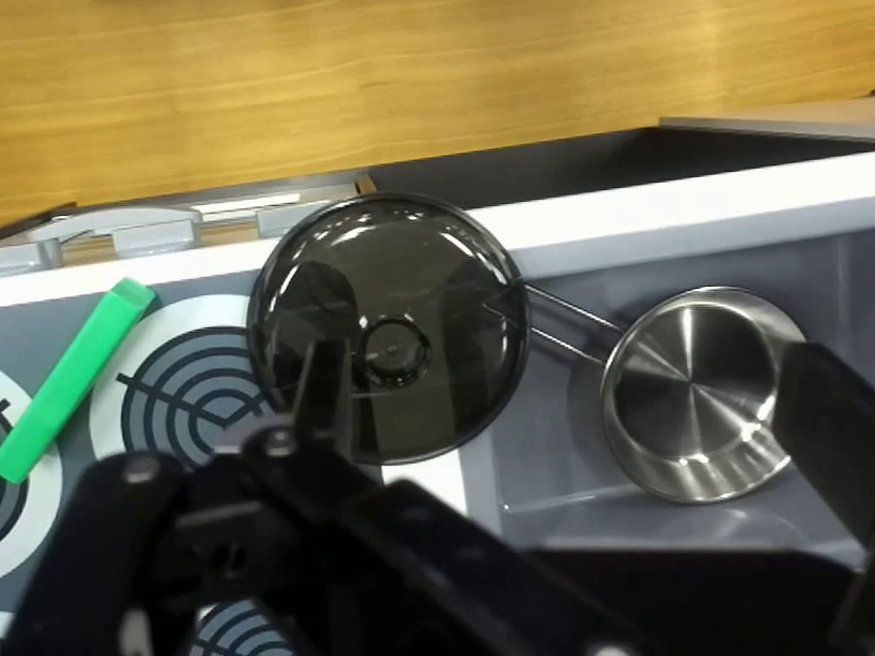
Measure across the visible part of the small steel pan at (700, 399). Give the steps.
Real size ≈ 11.0 cm
Opposite edges: (664, 497), (665, 301)
Size in pixels = sqrt((665 - 664)^2 + (497 - 301)^2) = 196 px
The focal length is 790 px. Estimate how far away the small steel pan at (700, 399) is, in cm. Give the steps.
Depth = focal length * real size / size in pixels = 790 * 11.0 / 196 = 44.3 cm
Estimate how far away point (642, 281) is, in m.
0.41
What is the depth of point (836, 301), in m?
0.44
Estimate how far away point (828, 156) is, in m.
0.51
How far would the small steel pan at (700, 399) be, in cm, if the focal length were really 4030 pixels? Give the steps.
Depth = focal length * real size / size in pixels = 4030 * 11.0 / 196 = 226.2 cm
